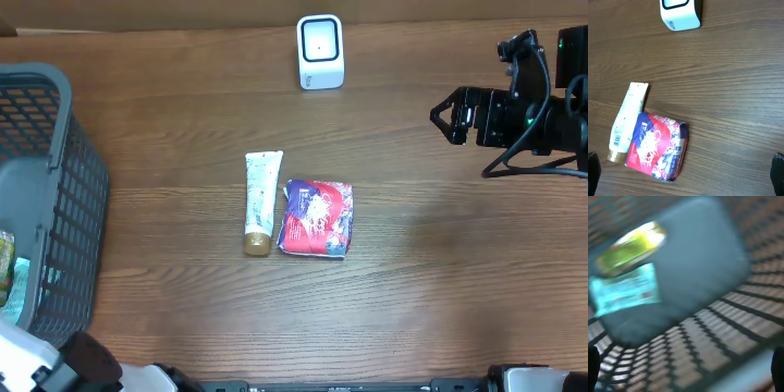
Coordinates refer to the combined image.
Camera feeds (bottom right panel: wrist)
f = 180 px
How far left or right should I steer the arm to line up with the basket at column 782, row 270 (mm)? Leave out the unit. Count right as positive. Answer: +186
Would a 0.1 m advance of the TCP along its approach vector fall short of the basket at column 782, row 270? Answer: Yes.
